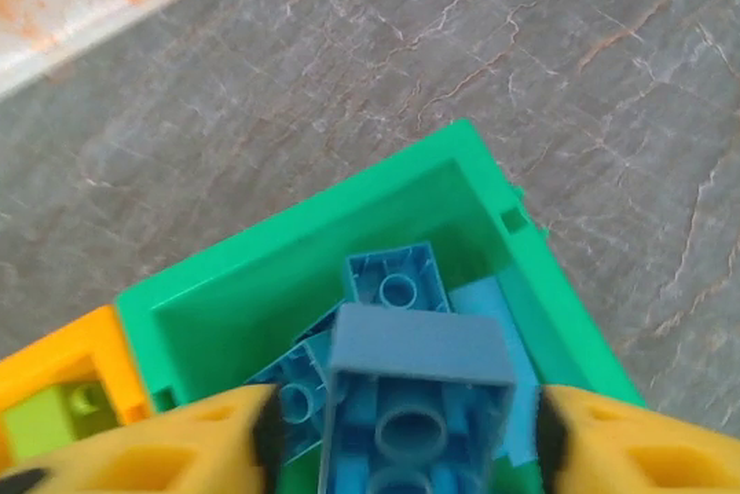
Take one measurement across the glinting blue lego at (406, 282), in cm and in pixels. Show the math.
True size ≈ 3.2 cm
Edges: (346, 293), (440, 276)
Size in the image = √((440 − 346)² + (293 − 276)²) = 96 px
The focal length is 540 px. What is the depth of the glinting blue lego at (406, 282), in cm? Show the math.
Distance from the camera = focal length × true size ÷ size in the image = 540 × 3.2 ÷ 96 = 18.0 cm
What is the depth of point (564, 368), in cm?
16.2
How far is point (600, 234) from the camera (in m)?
0.23
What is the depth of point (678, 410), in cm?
21.3
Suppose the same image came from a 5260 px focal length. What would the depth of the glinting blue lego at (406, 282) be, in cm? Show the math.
Distance from the camera = focal length × true size ÷ size in the image = 5260 × 3.2 ÷ 96 = 175.3 cm
